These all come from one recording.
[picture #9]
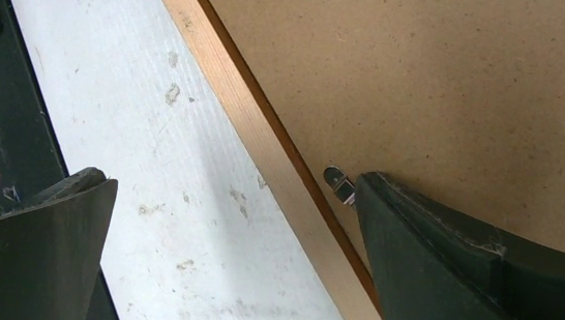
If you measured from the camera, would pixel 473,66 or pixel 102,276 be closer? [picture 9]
Measured from the camera, the closer of pixel 473,66 and pixel 102,276 is pixel 473,66.
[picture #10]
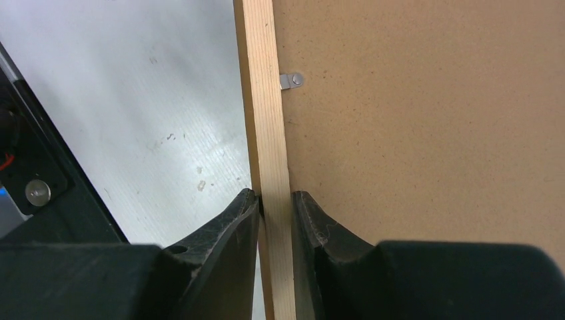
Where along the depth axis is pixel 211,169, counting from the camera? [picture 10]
Along the camera's viewing axis, pixel 211,169 is 308 mm out.
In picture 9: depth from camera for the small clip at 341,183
The small clip at 341,183 appears at a camera distance of 160 mm.
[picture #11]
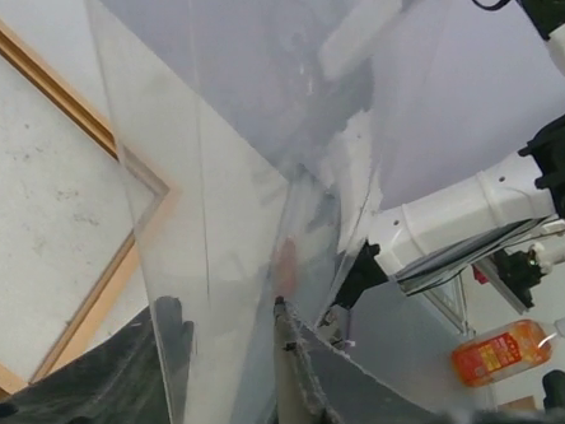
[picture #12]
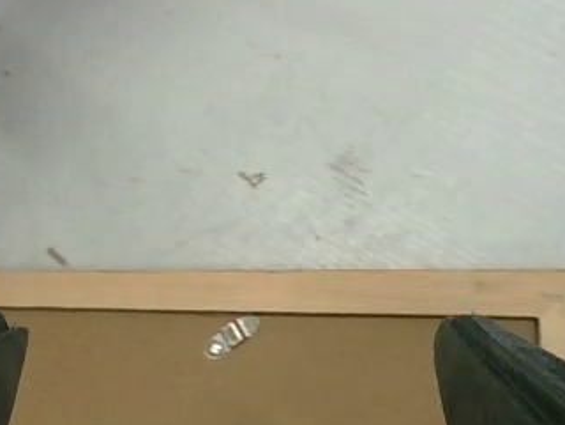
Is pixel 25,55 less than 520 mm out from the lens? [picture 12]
Yes.
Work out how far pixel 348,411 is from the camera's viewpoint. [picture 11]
Pixel 348,411 is at a depth of 74 mm.
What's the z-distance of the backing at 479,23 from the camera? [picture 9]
The backing at 479,23 is at a depth of 127 mm.
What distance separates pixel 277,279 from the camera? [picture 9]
From where the picture was taken, pixel 277,279 is about 208 mm away.
